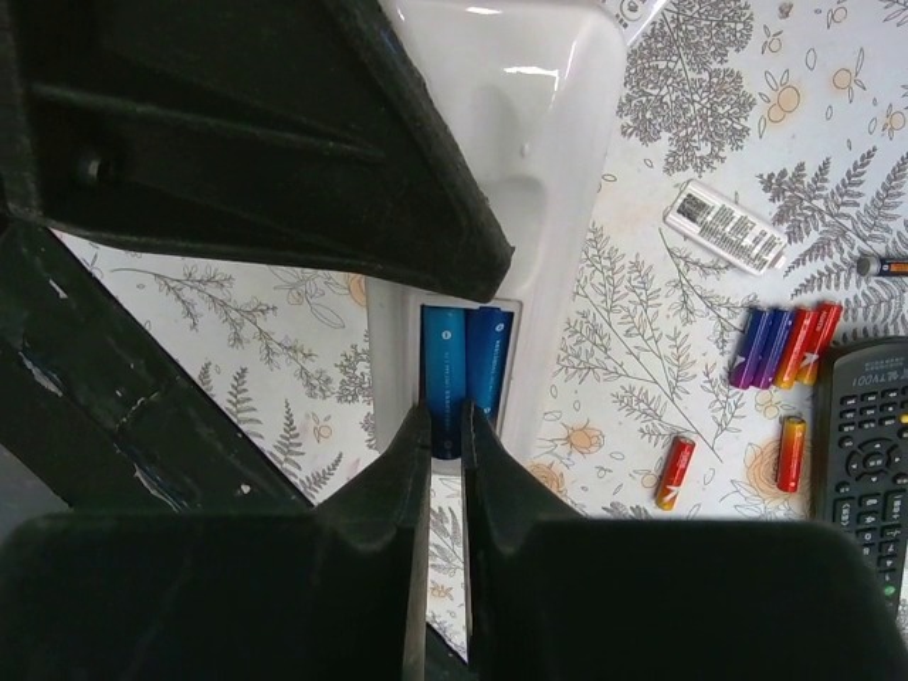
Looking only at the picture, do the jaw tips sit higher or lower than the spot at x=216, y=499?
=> Higher
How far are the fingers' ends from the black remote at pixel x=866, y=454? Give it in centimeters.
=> ~25.6 centimeters
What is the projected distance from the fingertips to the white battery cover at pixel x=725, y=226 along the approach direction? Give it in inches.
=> ~5.3 inches
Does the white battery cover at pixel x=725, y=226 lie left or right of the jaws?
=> Right
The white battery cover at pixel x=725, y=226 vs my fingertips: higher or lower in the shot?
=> Higher
